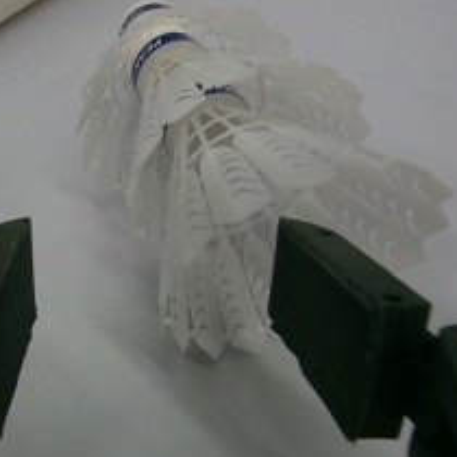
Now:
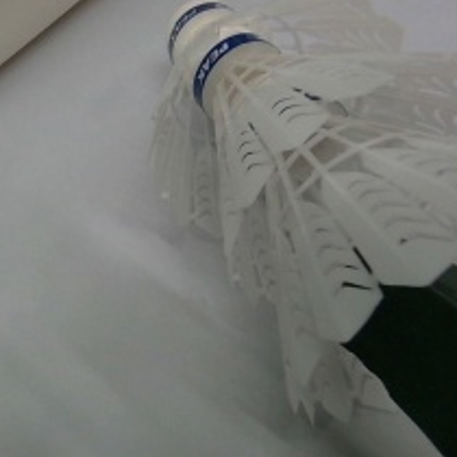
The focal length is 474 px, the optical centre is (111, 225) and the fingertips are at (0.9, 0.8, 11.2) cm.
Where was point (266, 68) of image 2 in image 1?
[182, 62]
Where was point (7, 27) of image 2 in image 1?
out of view
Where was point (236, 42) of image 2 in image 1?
[168, 39]
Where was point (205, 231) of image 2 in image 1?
[125, 198]
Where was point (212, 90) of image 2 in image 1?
[146, 78]
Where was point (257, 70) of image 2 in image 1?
[177, 63]
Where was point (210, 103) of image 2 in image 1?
[142, 89]
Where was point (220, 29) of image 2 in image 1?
[158, 27]
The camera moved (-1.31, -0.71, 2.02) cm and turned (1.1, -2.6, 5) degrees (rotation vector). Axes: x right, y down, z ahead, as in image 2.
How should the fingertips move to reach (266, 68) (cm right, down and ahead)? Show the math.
Same point in image 1: (182, 62)
Lens distortion: small
Corrected for the turn = (182, 62) rotated by (-1.1, 2.6, -5) degrees = (189, 64)
Shift in x = 189 − 266 = -77 px
Pixels from centre = 189 − 111 = 78 px
Depth = (focal length × move right − pixels from centre × move ahead) ÷ shift = (474 × (-1.31) − 78 × 2.02) ÷ (-77) = (-620.94 − 157.56) ÷ (-77) = -778.5 ÷ (-77) = 10.1 cm
Right of the camera = (x − centre x) × depth ÷ focal length = (266 − 111) × 10.1 ÷ 474 = 3.3 cm
Down from the camera = (y − centre y) × depth ÷ focal length = (68 − 225) × 10.1 ÷ 474 = -3.3 cm
From the fingertips = (right, down, depth) − fingertips = (3.3, -3.3, 10.1) − (0.9, 0.8, 11.2) = (2.4, -4.1, -1.1) cm
Is that point where the fingertips would close? no
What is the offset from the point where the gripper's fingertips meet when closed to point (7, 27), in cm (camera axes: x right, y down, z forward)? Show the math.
Same point in image 1: out of view, so can't triangulate
Estimated depth ≈ 17.7 cm
Right of the camera = (x − centre x) × depth ÷ focal length = (7 − 111) × 17.7 ÷ 474 = -3.9 cm
Down from the camera = (y − centre y) × depth ÷ focal length = (27 − 225) × 17.7 ÷ 474 = -7.4 cm
From the fingertips = (right, down, depth) − fingertips = (-3.9, -7.4, 17.7) − (0.9, 0.8, 11.2) = (-4.8, -8.2, 6.5) cm
Is that point where the fingertips would close? no
